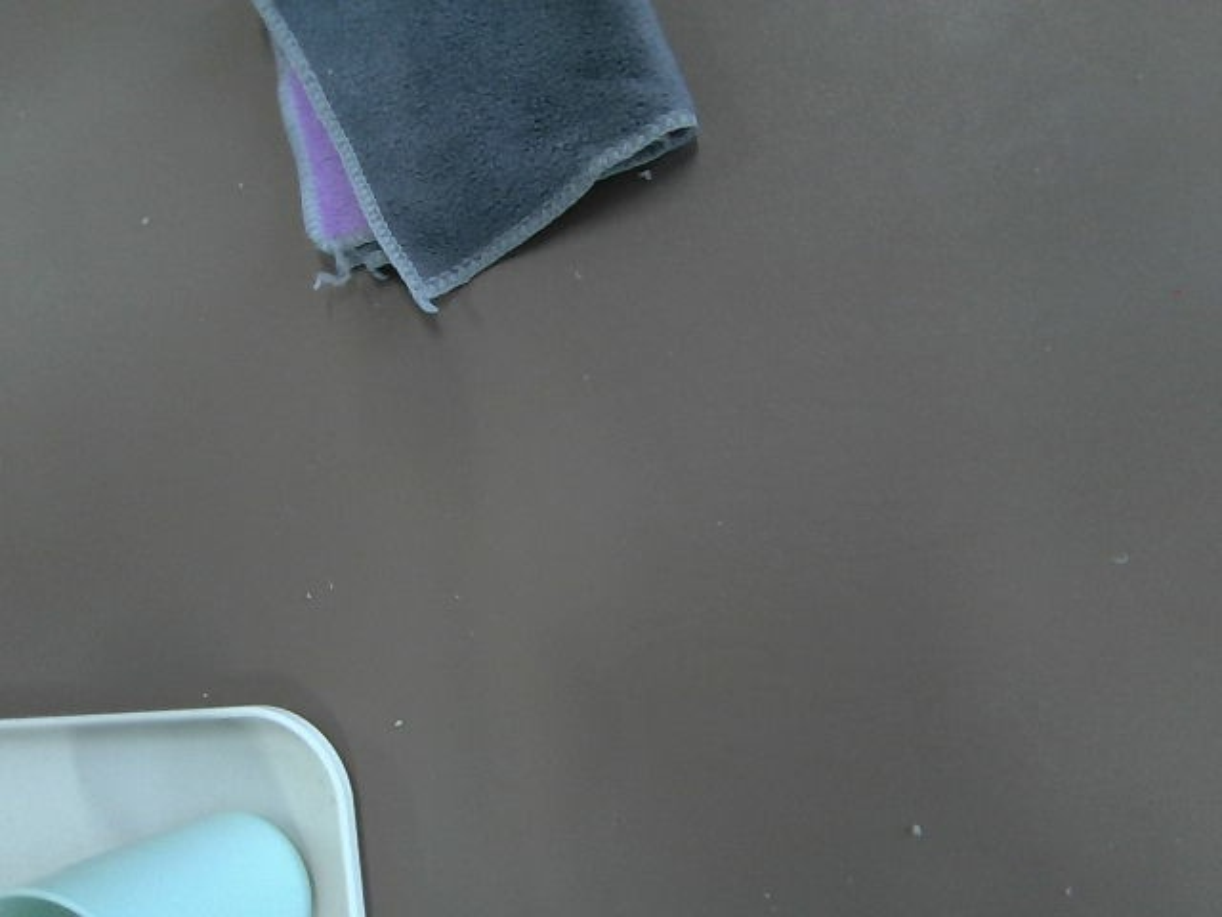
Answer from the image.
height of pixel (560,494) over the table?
0.000 m

